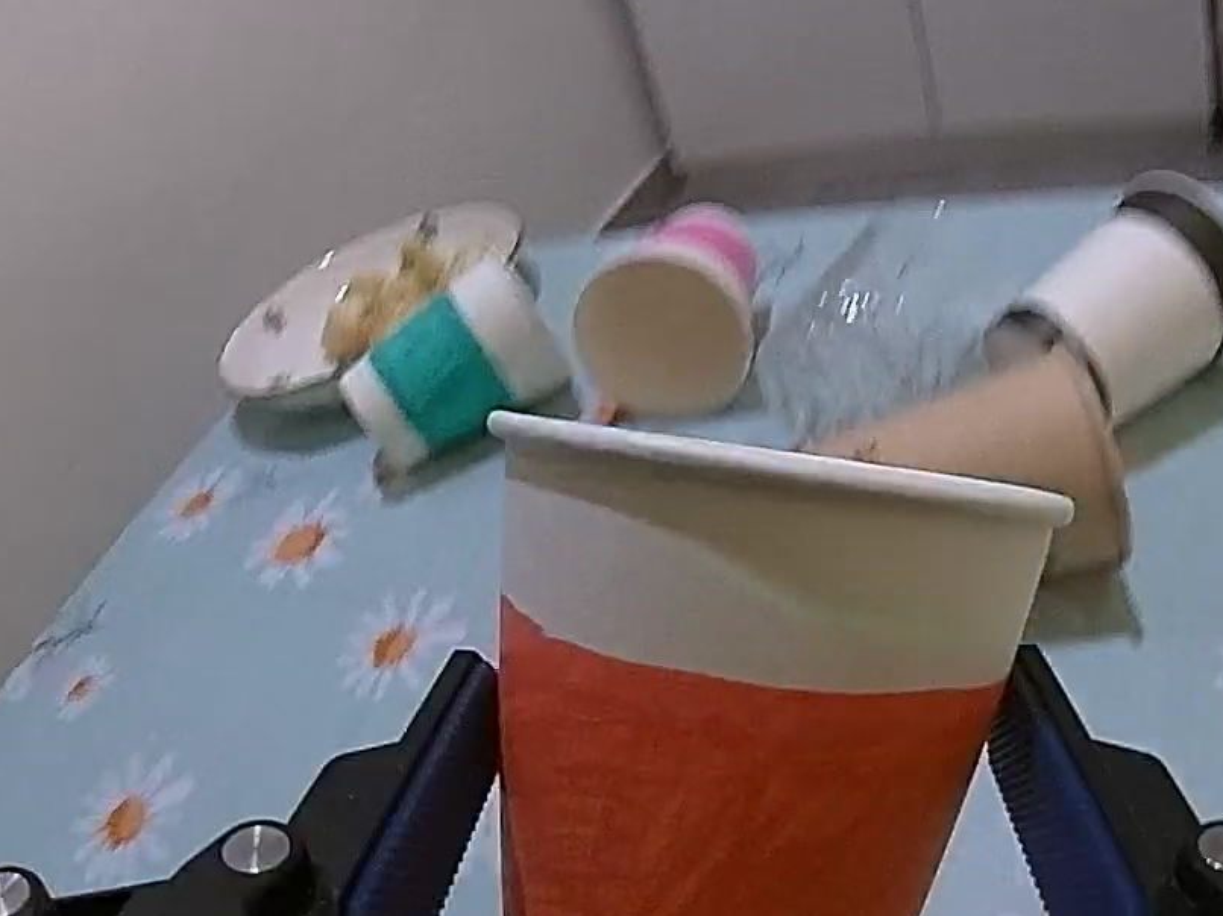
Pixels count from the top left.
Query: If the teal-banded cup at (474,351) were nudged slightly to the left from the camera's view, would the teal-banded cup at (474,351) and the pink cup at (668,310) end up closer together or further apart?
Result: Further apart.
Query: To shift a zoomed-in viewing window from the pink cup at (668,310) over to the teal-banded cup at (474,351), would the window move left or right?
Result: Left.
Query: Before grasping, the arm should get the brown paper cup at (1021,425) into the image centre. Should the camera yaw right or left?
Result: Right.
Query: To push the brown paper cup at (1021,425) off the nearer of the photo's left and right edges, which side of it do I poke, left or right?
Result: Left.
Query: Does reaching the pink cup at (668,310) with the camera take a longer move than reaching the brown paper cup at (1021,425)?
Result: Yes.
